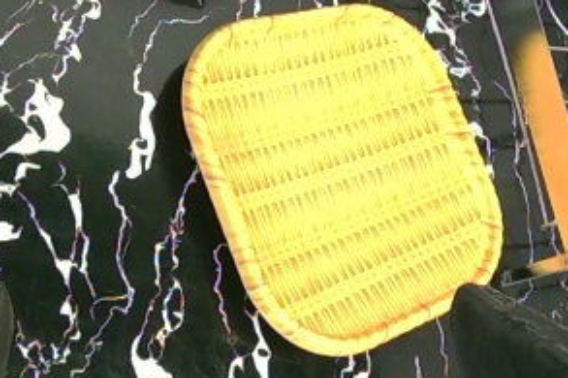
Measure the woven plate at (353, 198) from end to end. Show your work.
Real size ≈ 19.6 cm
Edge pixels: (284, 16), (404, 329)
Size in pixels = sqrt((404 - 284)^2 + (329 - 16)^2) = 335 px
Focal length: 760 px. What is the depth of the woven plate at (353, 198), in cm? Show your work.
Distance = focal length * real size / size in pixels = 760 * 19.6 / 335 = 44.5 cm
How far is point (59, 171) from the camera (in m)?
0.384
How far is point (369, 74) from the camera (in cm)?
48.6
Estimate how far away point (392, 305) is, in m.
0.435
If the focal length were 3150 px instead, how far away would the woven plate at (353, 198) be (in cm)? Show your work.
Distance = focal length * real size / size in pixels = 3150 * 19.6 / 335 = 184.3 cm
